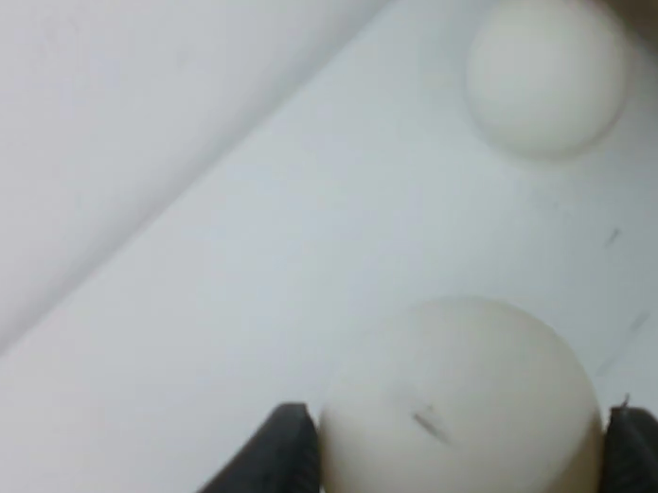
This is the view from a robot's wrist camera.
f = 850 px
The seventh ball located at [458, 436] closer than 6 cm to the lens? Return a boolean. False
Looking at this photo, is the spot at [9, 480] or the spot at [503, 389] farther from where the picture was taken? The spot at [9, 480]
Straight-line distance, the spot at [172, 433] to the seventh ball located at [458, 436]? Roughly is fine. 12 cm
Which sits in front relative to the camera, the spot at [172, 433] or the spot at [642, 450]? The spot at [642, 450]
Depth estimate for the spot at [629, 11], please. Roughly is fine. 21 cm
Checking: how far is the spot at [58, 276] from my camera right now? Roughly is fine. 23 cm
